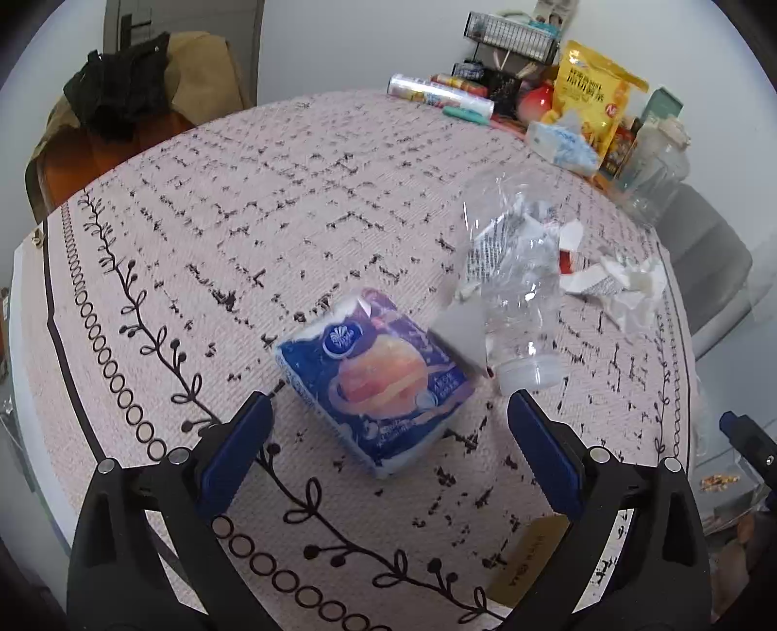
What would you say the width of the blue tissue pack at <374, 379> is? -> 2.7 inches
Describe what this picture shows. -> A gripper reaches over a table with a patterned cloth, where a packet, a clear plastic bottle and crumpled paper lie in front of assorted household items.
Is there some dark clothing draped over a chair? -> Yes, at the upper left.
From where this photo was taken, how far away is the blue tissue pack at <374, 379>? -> 4.5 inches
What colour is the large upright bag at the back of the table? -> Yellow
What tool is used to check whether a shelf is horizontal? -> A spirit level
